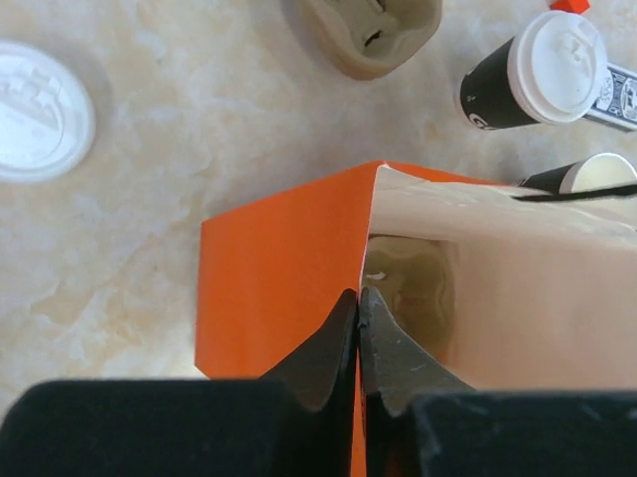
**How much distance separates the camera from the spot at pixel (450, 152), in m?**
0.466 m.

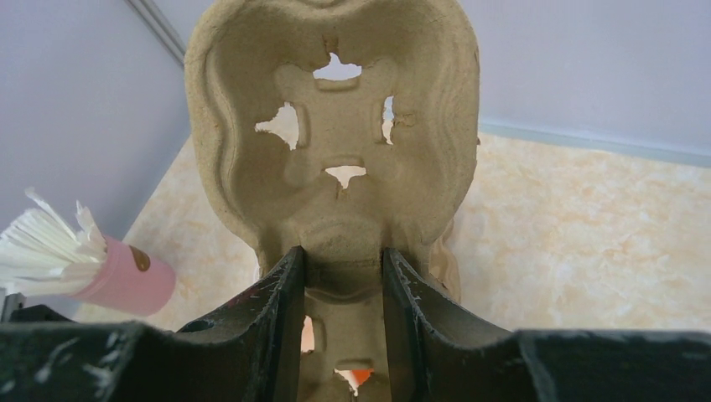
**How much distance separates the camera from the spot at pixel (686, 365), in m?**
0.031 m.

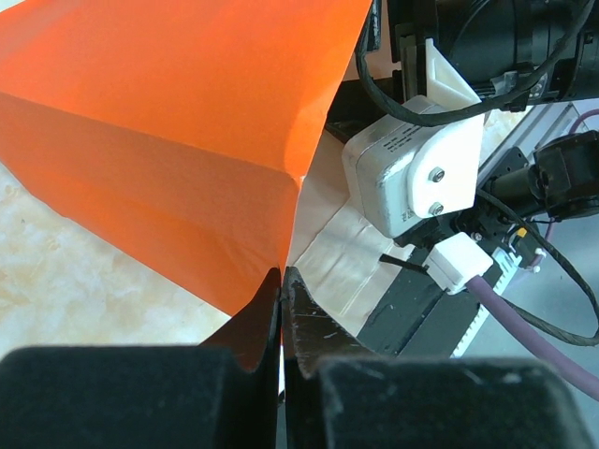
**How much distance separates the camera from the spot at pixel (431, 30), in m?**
0.175 m.

